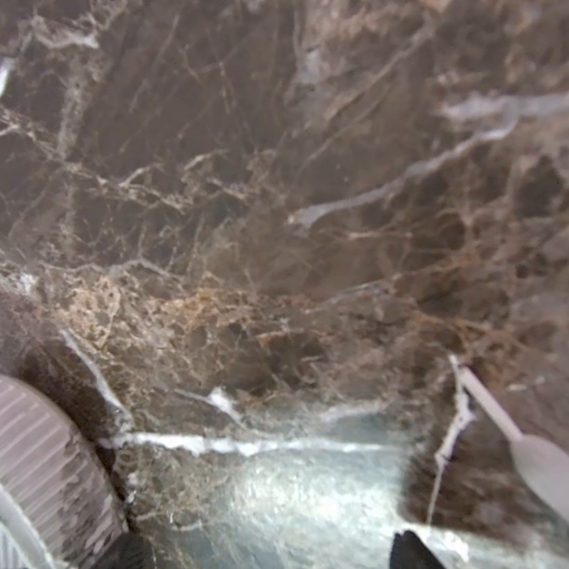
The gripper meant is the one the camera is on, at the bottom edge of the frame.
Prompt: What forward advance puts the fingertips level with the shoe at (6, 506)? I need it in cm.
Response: 2.0 cm

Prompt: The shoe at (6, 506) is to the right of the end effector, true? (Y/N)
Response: N

